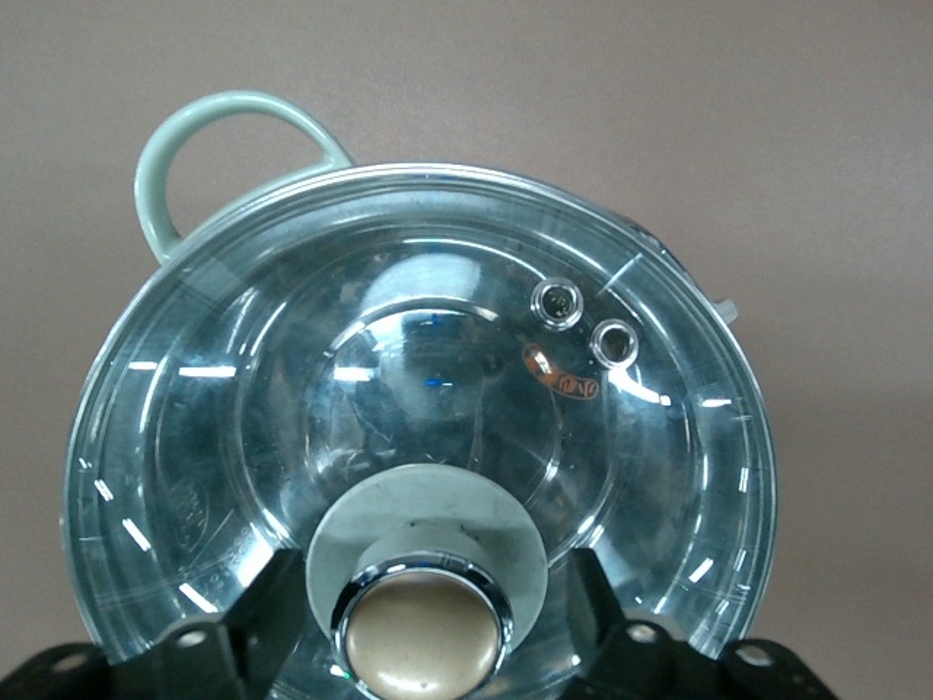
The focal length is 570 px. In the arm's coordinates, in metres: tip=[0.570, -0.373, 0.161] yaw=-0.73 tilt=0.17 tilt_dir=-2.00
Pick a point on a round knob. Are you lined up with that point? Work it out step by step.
Round knob: at (423, 638)
Where the gripper would land: (435, 570)
Error right in the image ≈ -0.002 m
Error up in the image ≈ -0.001 m
Image right, in the arm's axes = (cos(yaw), sin(yaw)) = (cos(-0.73), sin(-0.73)) = (0.745, -0.667)
Image up, in the arm's axes = (-sin(yaw), cos(yaw)) = (0.667, 0.745)
Move = error right × image right + error up × image up = -0.002 × (0.745, -0.667) + (-0.001) × (0.667, 0.745) = (-0.002, 0.001) m
Target = tip + move = (0.570, -0.373) + (-0.002, 0.001) = (0.568, -0.372) m
Length of the move = √((-0.002)² + 0.001²) = 0.002 m
Lined up (within 0.02 m)? 0.002 < 0.02, so yes
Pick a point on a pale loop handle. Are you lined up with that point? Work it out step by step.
Pale loop handle: at (212, 108)
Where the gripper would land: (435, 570)
Error right in the image ≈ -0.065 m
Error up in the image ≈ 0.134 m
Image right, in the arm's axes = (cos(yaw), sin(yaw)) = (cos(-0.73), sin(-0.73)) = (0.745, -0.667)
Image up, in the arm's axes = (-sin(yaw), cos(yaw)) = (0.667, 0.745)
Move = error right × image right + error up × image up = -0.065 × (0.745, -0.667) + 0.134 × (0.667, 0.745) = (0.041, 0.143) m
Target = tip + move = (0.570, -0.373) + (0.041, 0.143) = (0.611, -0.230) m
Length of the move = √(0.041² + 0.143²) = 0.149 m
Lined up (within 0.02 m)? 0.149 ≥ 0.02, so no
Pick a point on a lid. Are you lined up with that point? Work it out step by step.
Lid: at (225, 419)
Where the gripper would land: (435, 570)
Error right in the image ≈ -0.079 m
Error up in the image ≈ 0.027 m
Image right, in the arm's axes = (cos(yaw), sin(yaw)) = (cos(-0.73), sin(-0.73)) = (0.745, -0.667)
Image up, in the arm's axes = (-sin(yaw), cos(yaw)) = (0.667, 0.745)
Move = error right × image right + error up × image up = -0.079 × (0.745, -0.667) + 0.027 × (0.667, 0.745) = (-0.041, 0.073) m
Target = tip + move = (0.570, -0.373) + (-0.041, 0.073) = (0.529, -0.300) m
Length of the move = √((-0.041)² + 0.073²) = 0.084 m
Lined up (within 0.02 m)? 0.084 ≥ 0.02, so no
